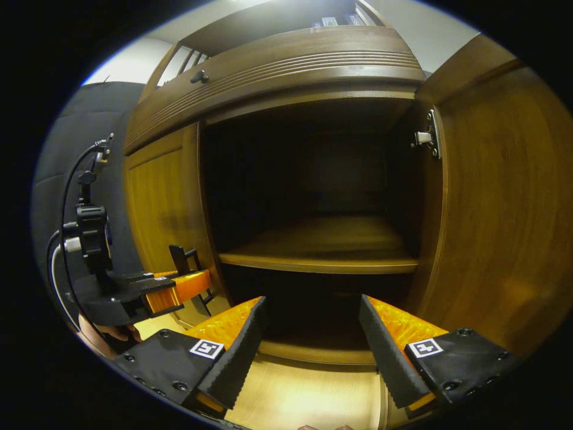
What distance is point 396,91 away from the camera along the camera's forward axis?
13.4cm

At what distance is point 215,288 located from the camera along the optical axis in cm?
27.4

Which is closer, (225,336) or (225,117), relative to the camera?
(225,336)

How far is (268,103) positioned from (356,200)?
0.433m

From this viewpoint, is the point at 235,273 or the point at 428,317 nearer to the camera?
the point at 428,317

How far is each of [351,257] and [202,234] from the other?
205 millimetres

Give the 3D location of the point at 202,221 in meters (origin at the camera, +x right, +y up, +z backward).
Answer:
(-0.116, -0.009, -0.244)

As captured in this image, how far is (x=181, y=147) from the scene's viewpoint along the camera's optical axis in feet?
0.747

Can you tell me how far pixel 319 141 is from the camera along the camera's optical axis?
52.0 centimetres

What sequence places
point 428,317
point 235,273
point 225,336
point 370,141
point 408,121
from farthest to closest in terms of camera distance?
1. point 370,141
2. point 235,273
3. point 408,121
4. point 428,317
5. point 225,336

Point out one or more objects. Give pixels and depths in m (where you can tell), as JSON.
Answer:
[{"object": "wooden shelf", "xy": [324, 251], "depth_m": 0.254}, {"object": "small knob", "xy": [199, 77]}]

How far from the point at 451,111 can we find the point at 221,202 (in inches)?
12.11

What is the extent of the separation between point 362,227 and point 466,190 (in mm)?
267

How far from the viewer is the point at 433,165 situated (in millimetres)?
140

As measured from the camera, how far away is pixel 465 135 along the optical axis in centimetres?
8.1

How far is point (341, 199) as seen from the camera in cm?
54.6

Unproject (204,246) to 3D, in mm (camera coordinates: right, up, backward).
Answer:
(-119, -50, -255)

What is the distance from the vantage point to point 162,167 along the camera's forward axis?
25.2 centimetres
